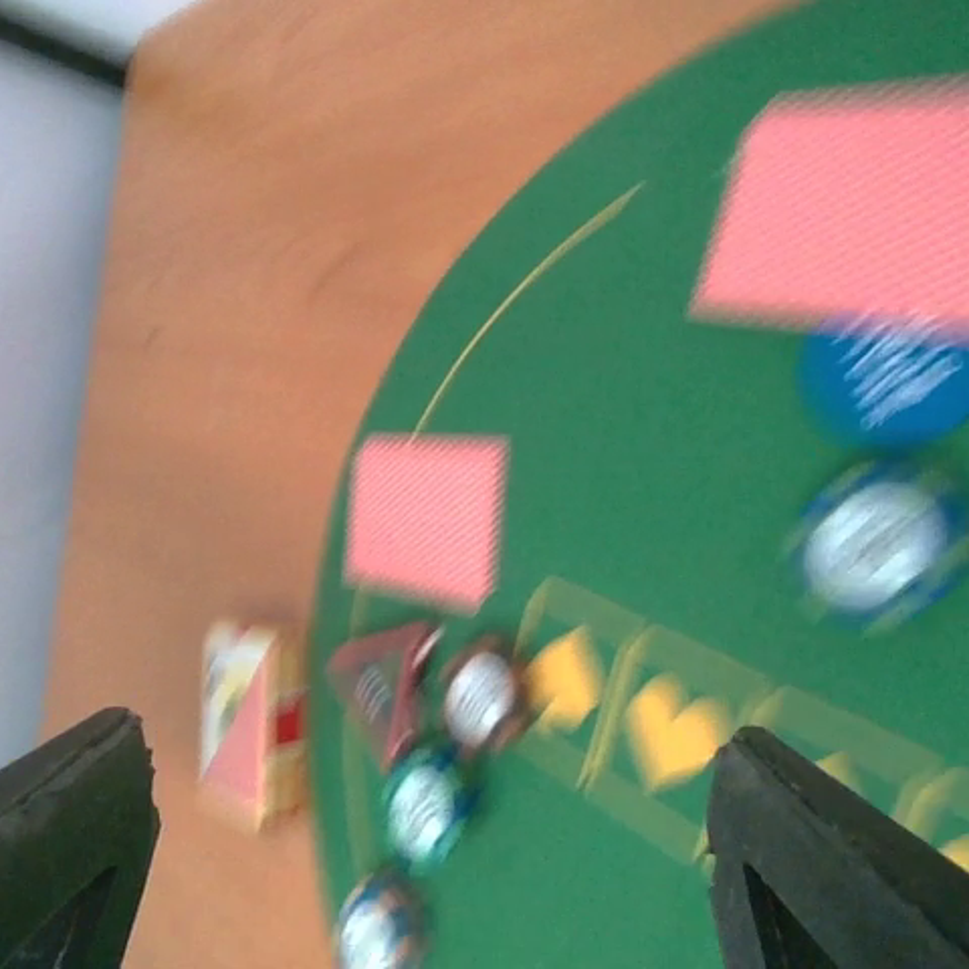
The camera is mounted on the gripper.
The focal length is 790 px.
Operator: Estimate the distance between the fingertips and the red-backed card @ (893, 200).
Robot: about 0.207m
